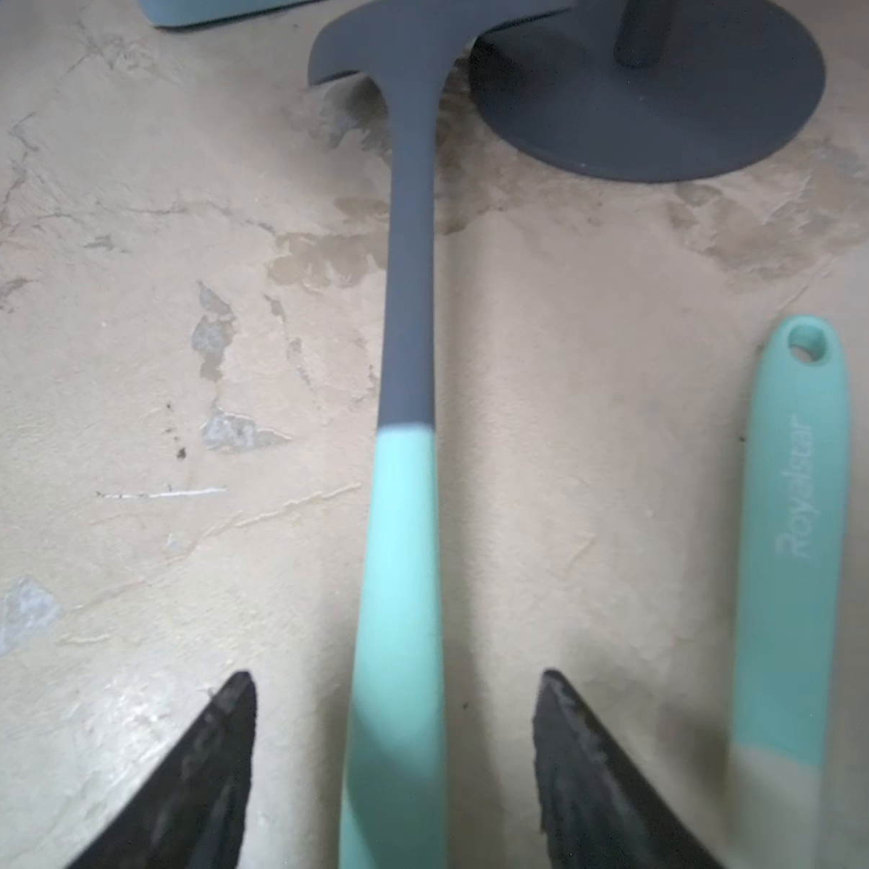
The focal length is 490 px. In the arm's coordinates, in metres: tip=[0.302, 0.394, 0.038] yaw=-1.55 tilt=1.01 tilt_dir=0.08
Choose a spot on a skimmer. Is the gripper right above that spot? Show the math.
Skimmer: pixel (405, 300)
Spot straight below the gripper: (400, 709)
Offset right in the picture ≈ 0.002 m
Offset up in the picture ≈ 0.090 m
Picture right, in the arm's axes = (cos(yaw), sin(yaw)) = (cos(-1.55), sin(-1.55)) = (0.021, -1.000)
Picture up, in the arm's axes = (-sin(yaw), cos(yaw)) = (1.000, 0.021)
Move = offset right × picture right + offset up × picture up = 0.002 × (0.021, -1.000) + 0.090 × (1.000, 0.021) = (0.090, 0.000) m
Goal = tip + move = (0.302, 0.394) + (0.090, 0.000) = (0.392, 0.394) m
Distance to move = √(0.090² + 0.000²) = 0.090 m
Lined up (within 0.02 m)? 0.090 ≥ 0.02, so no
